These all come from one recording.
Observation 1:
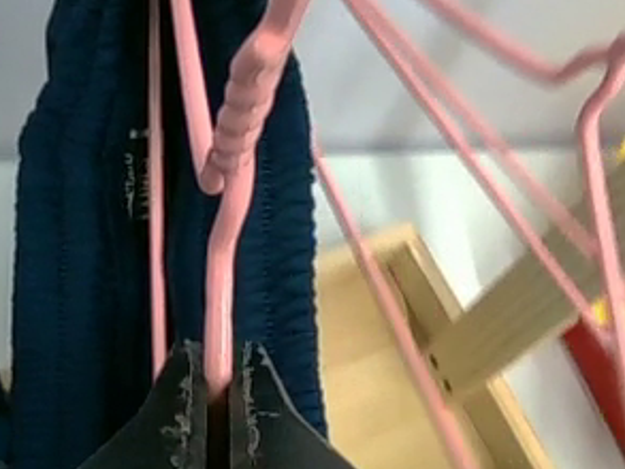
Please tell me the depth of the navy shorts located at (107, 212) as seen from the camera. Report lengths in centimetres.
approx. 18.9 cm
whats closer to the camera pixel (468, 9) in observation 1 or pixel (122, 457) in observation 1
pixel (122, 457) in observation 1
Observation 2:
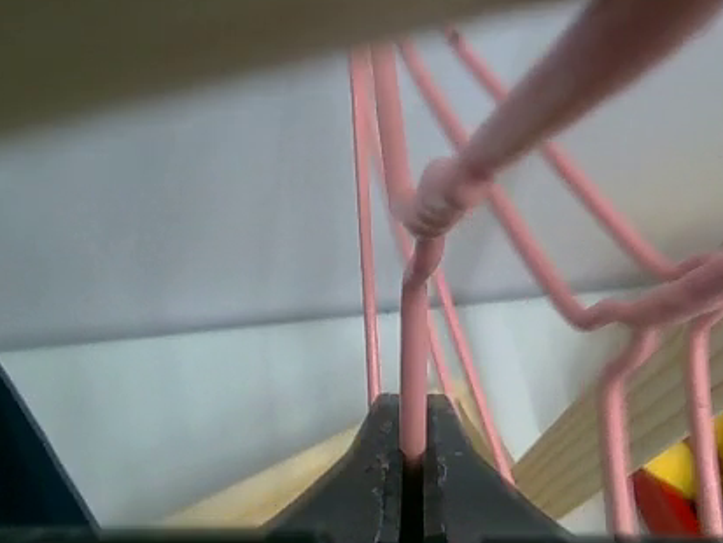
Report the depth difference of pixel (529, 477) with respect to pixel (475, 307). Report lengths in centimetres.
approx. -22.4 cm
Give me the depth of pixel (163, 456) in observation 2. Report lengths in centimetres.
approx. 56.5 cm
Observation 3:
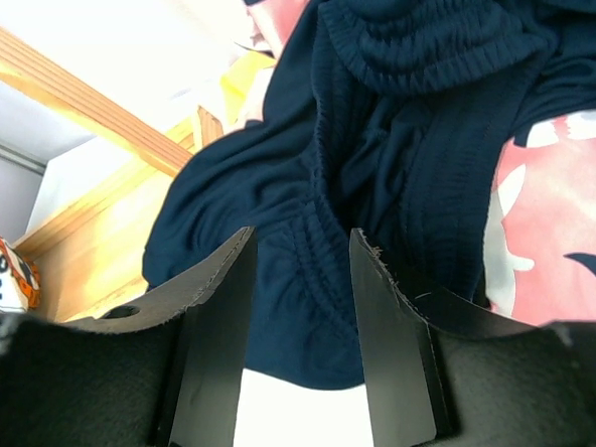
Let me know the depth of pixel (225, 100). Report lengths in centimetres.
approx. 43.1 cm
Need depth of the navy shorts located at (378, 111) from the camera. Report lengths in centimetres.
approx. 24.3 cm
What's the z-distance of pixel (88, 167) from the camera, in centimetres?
approx. 87.4 cm
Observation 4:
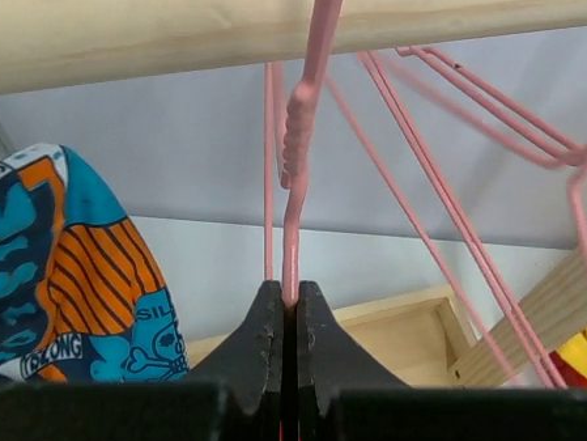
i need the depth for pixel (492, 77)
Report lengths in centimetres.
approx. 49.8 cm
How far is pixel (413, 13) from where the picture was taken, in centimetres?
approx. 10.4 cm
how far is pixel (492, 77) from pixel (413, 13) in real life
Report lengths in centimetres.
approx. 44.0 cm
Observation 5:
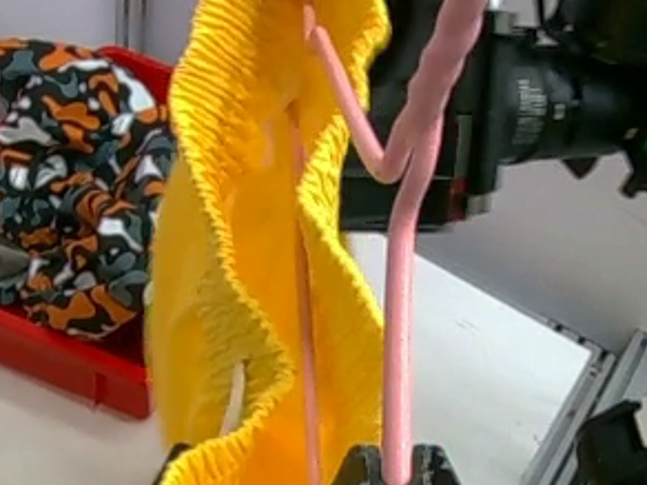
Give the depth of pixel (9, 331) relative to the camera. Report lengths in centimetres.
approx. 72.1 cm
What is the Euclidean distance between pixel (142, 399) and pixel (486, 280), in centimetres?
approx. 48.3 cm
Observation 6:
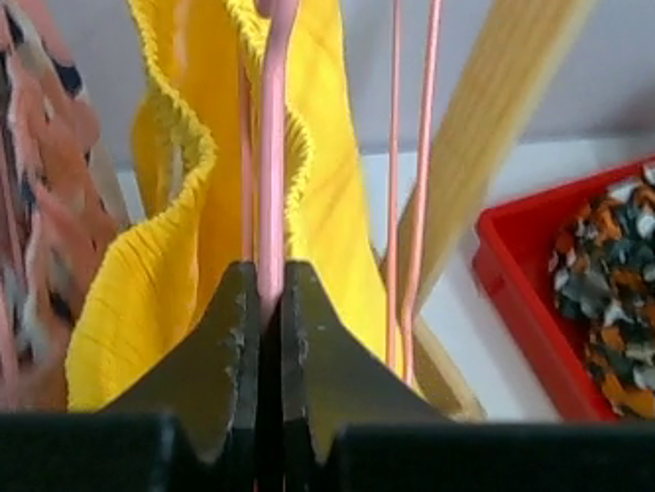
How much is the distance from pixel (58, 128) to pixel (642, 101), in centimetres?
approx. 72.7 cm
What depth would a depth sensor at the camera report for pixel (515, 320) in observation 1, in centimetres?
approx. 54.2 cm
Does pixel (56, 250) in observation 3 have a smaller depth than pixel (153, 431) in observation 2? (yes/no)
no
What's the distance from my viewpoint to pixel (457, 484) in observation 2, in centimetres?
approx. 9.1 cm
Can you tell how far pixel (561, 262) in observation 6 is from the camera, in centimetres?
approx. 77.3 cm
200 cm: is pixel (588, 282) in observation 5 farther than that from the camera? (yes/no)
no
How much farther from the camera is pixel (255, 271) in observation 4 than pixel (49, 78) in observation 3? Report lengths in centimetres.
34.2 cm
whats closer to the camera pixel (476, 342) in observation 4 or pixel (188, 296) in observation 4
pixel (476, 342) in observation 4
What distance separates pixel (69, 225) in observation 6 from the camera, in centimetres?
approx. 33.4 cm
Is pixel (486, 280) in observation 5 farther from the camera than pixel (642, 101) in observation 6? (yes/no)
yes
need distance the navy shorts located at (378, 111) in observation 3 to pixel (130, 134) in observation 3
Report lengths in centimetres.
approx. 29.2 cm
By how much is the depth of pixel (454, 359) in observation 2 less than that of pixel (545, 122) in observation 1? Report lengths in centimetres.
14.8 cm
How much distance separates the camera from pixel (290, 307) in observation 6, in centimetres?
approx. 11.4 cm
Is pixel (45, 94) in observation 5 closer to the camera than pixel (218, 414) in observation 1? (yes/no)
no
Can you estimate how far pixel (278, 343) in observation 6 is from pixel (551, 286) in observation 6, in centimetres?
approx. 71.6 cm
